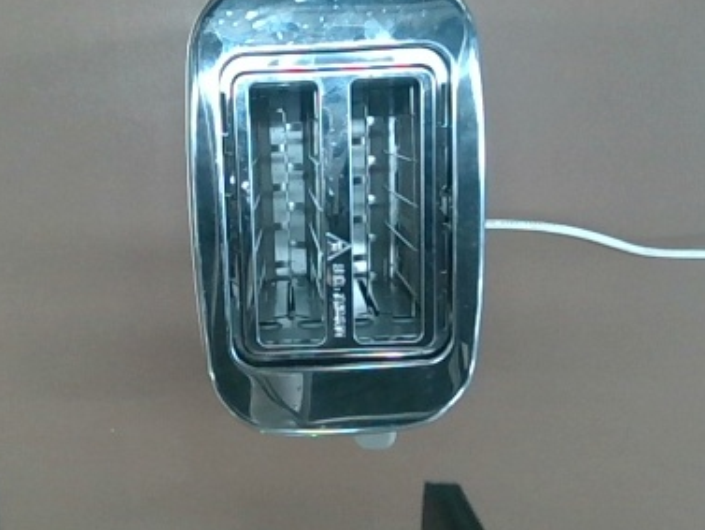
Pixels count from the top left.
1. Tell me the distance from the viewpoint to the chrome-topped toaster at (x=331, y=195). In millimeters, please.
Depth: 379 millimeters.
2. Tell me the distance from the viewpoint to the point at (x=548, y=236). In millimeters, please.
Depth: 585 millimeters.
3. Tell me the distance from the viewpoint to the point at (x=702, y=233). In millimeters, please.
Depth: 597 millimeters.
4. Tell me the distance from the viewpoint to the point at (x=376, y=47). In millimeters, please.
Depth: 365 millimeters.
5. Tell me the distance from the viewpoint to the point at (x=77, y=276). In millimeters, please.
Depth: 551 millimeters.
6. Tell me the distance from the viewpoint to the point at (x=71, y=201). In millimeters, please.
Depth: 540 millimeters.
